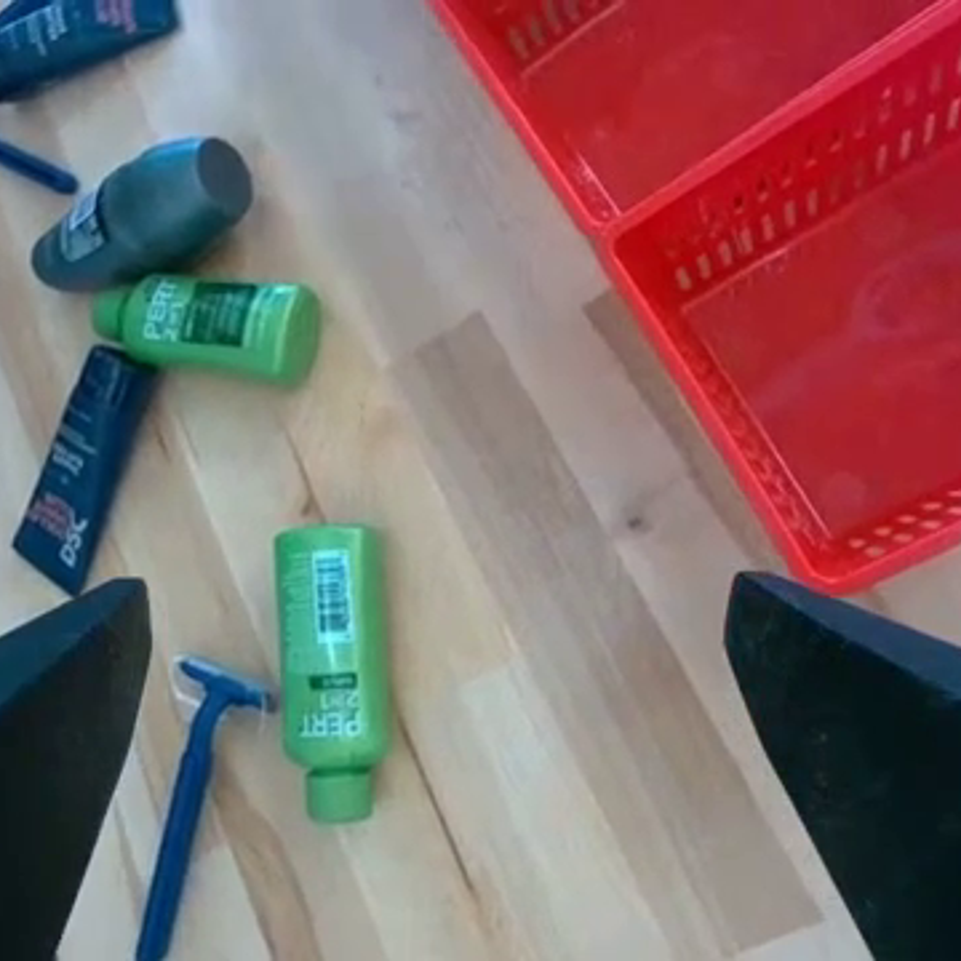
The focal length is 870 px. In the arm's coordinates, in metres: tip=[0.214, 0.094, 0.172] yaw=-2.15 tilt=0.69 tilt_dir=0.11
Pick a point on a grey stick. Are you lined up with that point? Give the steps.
Grey stick: at (145, 214)
Going straight down, the gripper lands at: (684, 618)
Gap right in the image ≈ -0.184 m
Gap up in the image ≈ 0.152 m
Image right, in the arm's axes = (cos(yaw), sin(yaw)) = (cos(-2.15), sin(-2.15)) = (-0.547, -0.837)
Image up, in the arm's axes = (-sin(yaw), cos(yaw)) = (0.837, -0.547)
Move = gap right × image right + gap up × image up = -0.184 × (-0.547, -0.837) + 0.152 × (0.837, -0.547) = (0.228, 0.071) m
Goal = tip + move = (0.214, 0.094) + (0.228, 0.071) = (0.442, 0.165) m
Length of the move = √(0.228² + 0.071²) = 0.239 m
Lined up (within 0.02 m)? 0.239 ≥ 0.02, so no
